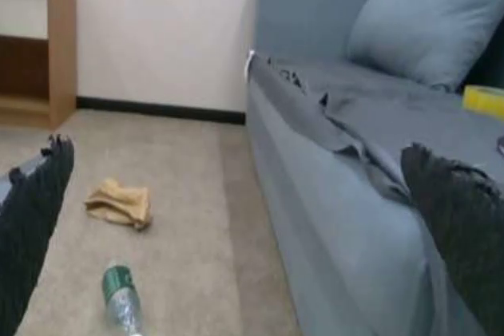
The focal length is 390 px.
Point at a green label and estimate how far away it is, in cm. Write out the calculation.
Position in the image: (118, 278)
Opposite edges: (102, 286), (132, 279)
Size in pixels = sqrt((132 - 102)^2 + (286 - 279)^2) = 31 px
Actual size ≈ 5.3 cm
Depth = focal length * actual size / size in pixels = 390 * 5.3 / 31 = 66.7 cm
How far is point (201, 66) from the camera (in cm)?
185.5
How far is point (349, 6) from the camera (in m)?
1.62
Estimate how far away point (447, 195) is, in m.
0.10
